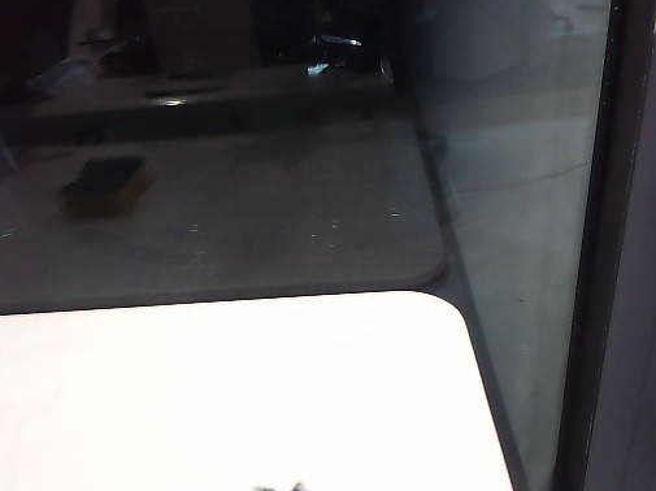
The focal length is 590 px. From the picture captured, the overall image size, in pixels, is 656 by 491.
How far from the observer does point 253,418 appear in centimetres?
36.4

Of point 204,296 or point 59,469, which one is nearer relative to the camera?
point 59,469

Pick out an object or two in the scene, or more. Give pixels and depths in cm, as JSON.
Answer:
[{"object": "bench", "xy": [112, 394], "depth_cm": 40.0}]

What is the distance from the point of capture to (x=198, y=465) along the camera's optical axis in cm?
33.6

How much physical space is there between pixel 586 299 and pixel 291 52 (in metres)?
0.302

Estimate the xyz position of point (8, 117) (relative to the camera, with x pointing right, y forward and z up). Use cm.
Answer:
(-22.3, 42.1, 8.9)

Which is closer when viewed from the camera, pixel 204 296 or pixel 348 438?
pixel 348 438

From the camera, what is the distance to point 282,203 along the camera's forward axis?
0.453m

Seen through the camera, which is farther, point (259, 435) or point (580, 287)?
point (580, 287)

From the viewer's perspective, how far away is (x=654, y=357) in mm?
454

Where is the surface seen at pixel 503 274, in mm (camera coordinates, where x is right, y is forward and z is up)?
(145, 484, -24)

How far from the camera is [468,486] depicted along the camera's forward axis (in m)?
0.303

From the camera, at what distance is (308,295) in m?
0.496

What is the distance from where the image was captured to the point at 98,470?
1.119 ft

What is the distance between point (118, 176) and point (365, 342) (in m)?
0.219

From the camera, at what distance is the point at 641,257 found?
41.4 centimetres

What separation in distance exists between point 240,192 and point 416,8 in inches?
7.02

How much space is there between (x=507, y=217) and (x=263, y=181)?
0.191 metres
